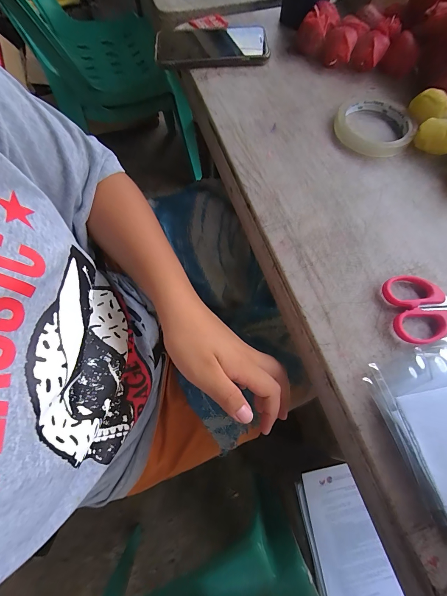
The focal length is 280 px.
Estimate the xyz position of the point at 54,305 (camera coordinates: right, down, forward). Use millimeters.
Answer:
(-125, 5, 207)

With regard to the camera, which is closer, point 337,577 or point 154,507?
point 337,577

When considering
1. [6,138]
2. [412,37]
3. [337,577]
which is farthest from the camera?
[337,577]

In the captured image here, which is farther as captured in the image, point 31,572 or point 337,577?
point 31,572

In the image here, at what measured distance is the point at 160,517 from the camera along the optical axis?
784mm

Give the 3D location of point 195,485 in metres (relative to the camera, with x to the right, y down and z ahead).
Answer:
(-0.082, 0.556, 0.831)

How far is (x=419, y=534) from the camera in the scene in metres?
0.192

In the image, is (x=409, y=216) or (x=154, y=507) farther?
(x=154, y=507)

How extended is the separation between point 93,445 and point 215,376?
132mm

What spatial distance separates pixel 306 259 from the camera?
0.276 metres

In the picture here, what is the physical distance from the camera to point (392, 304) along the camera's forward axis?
253 millimetres

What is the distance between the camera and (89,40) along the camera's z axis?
0.885 meters

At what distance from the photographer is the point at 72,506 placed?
0.688 ft

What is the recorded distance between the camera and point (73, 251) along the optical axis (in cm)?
22.9

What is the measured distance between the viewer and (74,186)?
266mm

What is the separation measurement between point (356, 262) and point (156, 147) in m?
1.386

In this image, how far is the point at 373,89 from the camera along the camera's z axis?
1.244ft

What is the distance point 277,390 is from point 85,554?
89.6cm

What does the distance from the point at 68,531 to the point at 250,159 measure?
102.0 centimetres

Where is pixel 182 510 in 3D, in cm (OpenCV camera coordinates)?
(-11.7, 60.2, 79.4)

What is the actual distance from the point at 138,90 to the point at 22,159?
2.715 ft

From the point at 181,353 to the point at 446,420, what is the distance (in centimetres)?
20.3

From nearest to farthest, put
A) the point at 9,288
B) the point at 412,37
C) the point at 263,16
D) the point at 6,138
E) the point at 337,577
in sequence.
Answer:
the point at 9,288
the point at 6,138
the point at 412,37
the point at 263,16
the point at 337,577
